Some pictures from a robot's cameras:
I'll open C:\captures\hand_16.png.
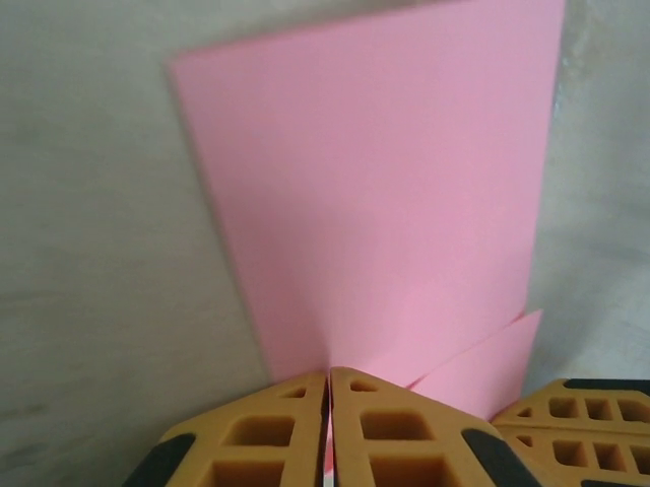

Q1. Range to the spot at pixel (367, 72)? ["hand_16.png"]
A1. About 7.5 cm

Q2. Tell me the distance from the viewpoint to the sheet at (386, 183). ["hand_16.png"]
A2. About 8.7 cm

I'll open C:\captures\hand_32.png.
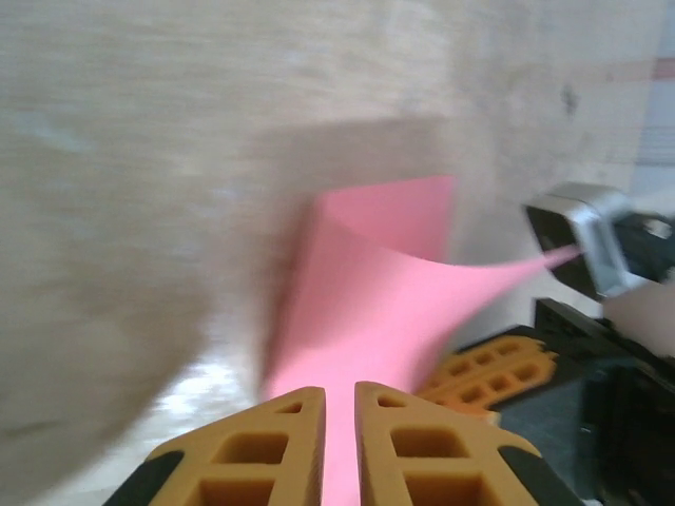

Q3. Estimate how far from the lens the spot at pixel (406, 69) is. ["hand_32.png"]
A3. About 13.4 cm

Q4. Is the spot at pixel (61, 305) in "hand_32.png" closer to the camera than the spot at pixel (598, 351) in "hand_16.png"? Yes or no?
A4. Yes

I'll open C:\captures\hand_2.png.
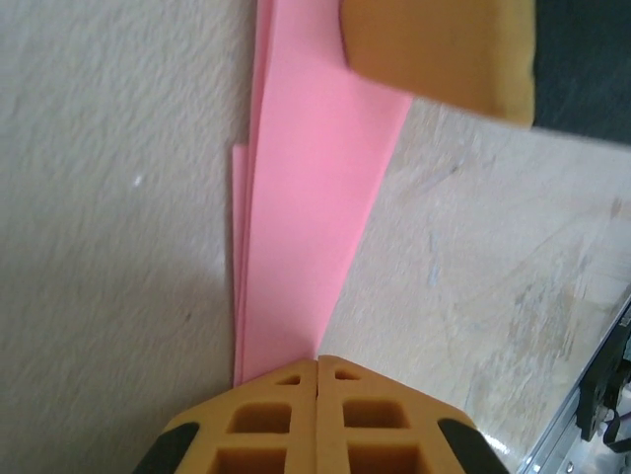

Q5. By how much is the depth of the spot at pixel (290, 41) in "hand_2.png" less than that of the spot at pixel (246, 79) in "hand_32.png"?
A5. 2.2 cm

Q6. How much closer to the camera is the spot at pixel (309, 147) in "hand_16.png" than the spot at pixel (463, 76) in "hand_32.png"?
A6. 9.0 cm

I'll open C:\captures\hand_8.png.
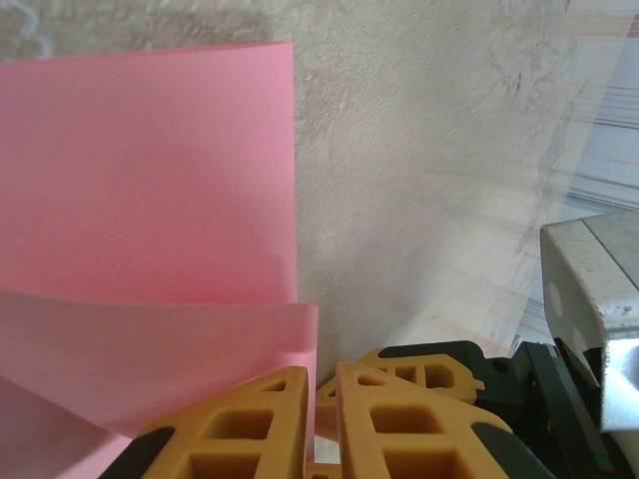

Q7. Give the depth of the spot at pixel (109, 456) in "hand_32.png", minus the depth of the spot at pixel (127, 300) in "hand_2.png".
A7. 2.2 cm

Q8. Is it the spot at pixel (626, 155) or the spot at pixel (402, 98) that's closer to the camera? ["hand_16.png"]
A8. The spot at pixel (402, 98)

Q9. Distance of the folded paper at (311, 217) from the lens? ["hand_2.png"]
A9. About 8.2 cm

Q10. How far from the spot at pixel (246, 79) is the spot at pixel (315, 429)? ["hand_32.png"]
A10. About 7.4 cm

